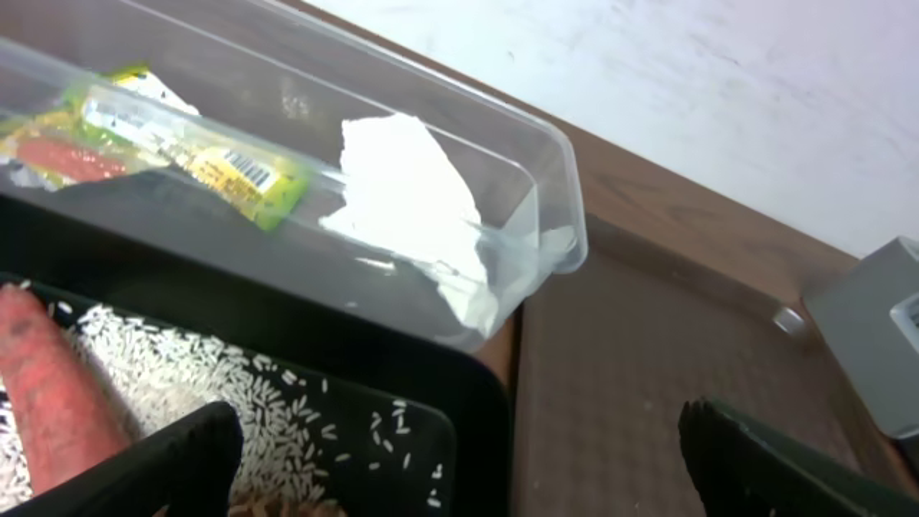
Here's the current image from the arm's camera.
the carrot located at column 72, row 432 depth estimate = 15.1 cm
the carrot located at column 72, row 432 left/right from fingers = left 12.7 cm
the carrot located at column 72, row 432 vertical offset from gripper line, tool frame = down 4.6 cm
